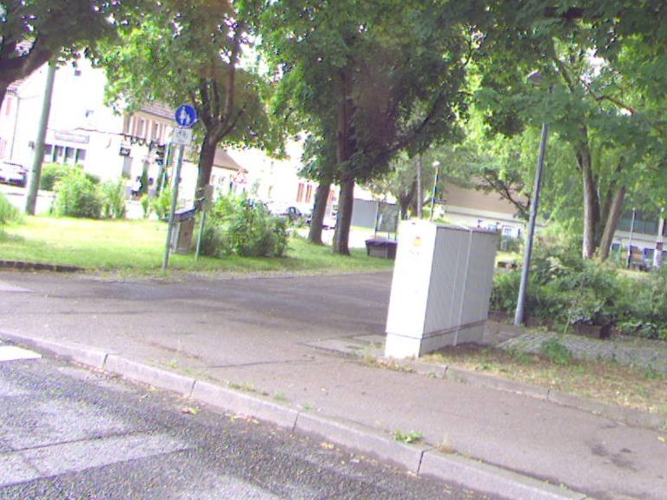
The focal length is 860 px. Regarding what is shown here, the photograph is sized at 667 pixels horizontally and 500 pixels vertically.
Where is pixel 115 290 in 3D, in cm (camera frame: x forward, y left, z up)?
(1246, 292, -52)

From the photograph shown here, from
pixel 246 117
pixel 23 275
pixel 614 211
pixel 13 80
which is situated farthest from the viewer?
pixel 614 211

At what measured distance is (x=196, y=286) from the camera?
1458 cm

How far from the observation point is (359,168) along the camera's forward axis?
27.0 meters

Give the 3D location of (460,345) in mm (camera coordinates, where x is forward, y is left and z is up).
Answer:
(9493, -1425, -1016)

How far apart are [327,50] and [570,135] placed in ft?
47.9

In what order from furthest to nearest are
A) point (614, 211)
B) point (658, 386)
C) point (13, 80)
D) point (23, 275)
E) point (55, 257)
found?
point (614, 211)
point (13, 80)
point (55, 257)
point (23, 275)
point (658, 386)

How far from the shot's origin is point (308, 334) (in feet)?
33.2

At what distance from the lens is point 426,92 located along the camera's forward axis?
24.9m

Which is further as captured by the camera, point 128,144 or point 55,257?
point 128,144

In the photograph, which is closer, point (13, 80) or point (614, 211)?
point (13, 80)

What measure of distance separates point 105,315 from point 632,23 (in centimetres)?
619

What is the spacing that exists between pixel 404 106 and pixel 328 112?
8.93ft

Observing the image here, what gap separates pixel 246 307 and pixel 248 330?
2.34m

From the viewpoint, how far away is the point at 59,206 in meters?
31.9

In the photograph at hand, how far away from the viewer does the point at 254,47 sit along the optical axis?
30891 mm

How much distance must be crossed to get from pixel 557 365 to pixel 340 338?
2.60 meters

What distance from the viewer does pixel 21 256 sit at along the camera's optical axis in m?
14.3

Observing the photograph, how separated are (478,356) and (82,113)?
187 feet

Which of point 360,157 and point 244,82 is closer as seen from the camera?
point 360,157

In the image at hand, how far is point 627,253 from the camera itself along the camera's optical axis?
190ft

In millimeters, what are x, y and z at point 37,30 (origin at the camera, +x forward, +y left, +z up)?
(15357, 4903, 3588)

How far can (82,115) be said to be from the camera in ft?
202
